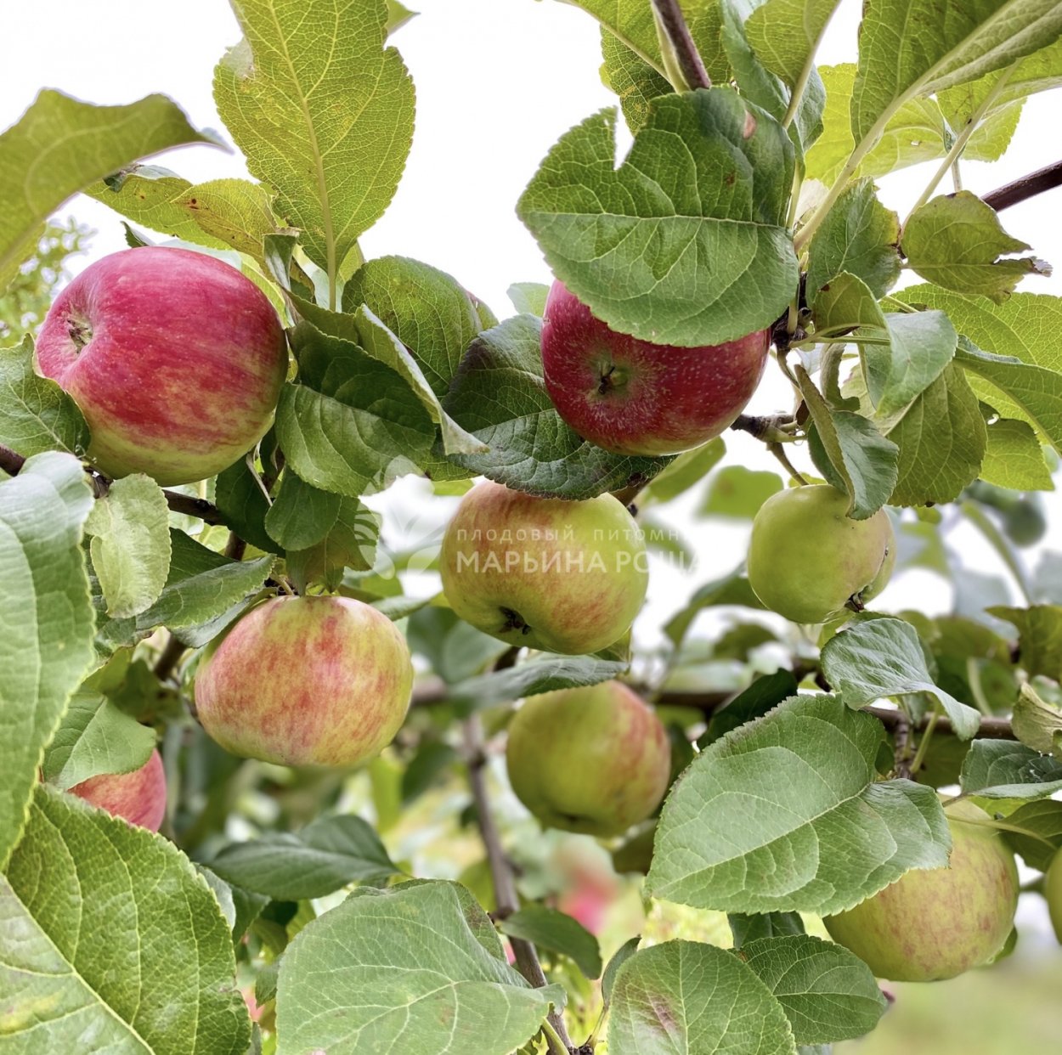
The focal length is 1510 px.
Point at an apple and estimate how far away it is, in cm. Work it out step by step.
Position in the image: (166, 361)
Opposite edges: (70, 284), (259, 437)
Apparent span = sqrt((259 - 70)^2 + (437 - 284)^2) = 243 px
Real span ≈ 7.0 cm
Depth = focal length * real span / apparent span = 1510 * 7.0 / 243 = 43.5 cm
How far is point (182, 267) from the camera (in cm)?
44.2
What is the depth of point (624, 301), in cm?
39.6
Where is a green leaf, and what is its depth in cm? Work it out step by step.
Position in the image: (793, 816)
Opposite edges: (657, 842), (934, 792)
Apparent span = sqrt((934 - 657)^2 + (842 - 792)^2) = 281 px
Real span ≈ 7.9 cm
Depth = focal length * real span / apparent span = 1510 * 7.9 / 281 = 42.5 cm
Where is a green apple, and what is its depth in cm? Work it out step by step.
Position in the image: (306, 681)
Opposite edges: (195, 694), (412, 671)
Apparent span = sqrt((412 - 195)^2 + (694 - 671)^2) = 218 px
Real span ≈ 7.0 cm
Depth = focal length * real span / apparent span = 1510 * 7.0 / 218 = 48.5 cm
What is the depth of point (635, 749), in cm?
64.7
